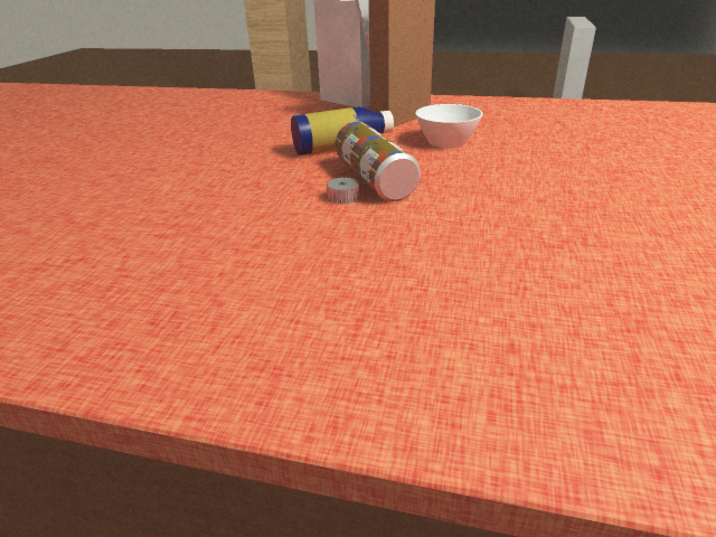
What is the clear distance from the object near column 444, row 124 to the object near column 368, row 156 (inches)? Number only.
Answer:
3
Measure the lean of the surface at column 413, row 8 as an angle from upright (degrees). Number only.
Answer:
0
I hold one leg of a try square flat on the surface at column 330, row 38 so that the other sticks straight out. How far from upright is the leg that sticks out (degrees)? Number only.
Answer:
90
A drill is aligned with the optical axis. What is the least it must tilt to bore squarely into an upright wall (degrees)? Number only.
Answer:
33
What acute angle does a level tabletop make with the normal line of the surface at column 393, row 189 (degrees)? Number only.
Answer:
0
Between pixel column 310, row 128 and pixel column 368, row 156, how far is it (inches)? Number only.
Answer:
6
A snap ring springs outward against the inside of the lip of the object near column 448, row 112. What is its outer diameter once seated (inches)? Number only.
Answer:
3
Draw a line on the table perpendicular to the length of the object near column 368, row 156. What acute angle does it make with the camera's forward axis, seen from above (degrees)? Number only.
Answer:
69
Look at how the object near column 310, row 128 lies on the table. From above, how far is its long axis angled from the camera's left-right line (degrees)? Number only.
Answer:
22
